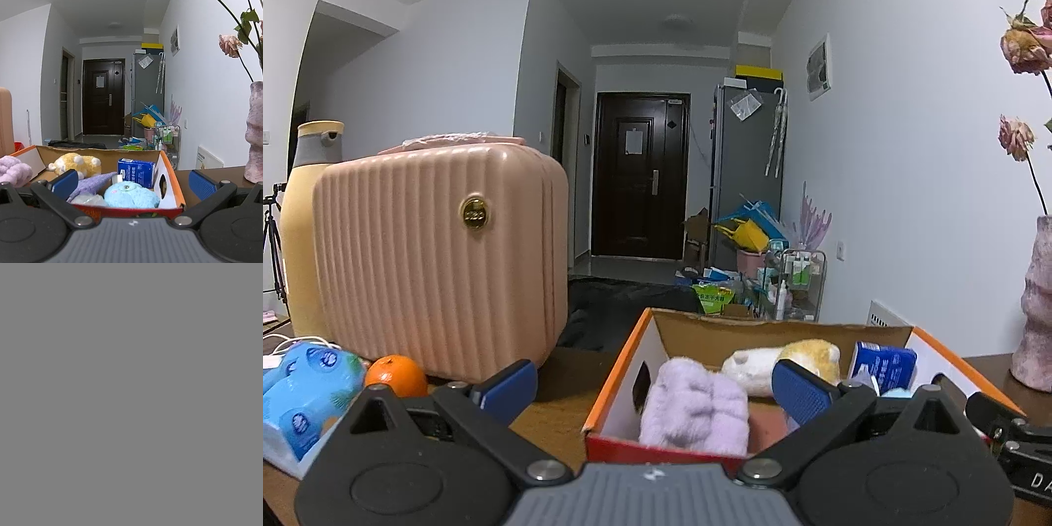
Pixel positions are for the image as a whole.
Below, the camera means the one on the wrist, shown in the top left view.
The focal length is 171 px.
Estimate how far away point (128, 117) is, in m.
4.323
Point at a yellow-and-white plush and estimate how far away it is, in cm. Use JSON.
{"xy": [76, 162], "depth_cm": 27.5}
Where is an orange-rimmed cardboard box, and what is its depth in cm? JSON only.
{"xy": [170, 172], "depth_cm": 25.8}
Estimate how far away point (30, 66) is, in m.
2.248
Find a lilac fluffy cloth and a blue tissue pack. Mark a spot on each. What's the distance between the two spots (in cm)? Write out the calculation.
Lilac fluffy cloth: pixel (7, 170), depth ≈ 20.9 cm
Blue tissue pack: pixel (136, 172), depth ≈ 34.0 cm
Difference in the image plane ≈ 20.7 cm
Depth difference = 34.0 - 20.9 = 13.1 cm
Distance = √(difference in the image plane² + depth difference²) = √(20.7² + 13.1²) = 24.5 cm
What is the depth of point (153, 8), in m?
2.359
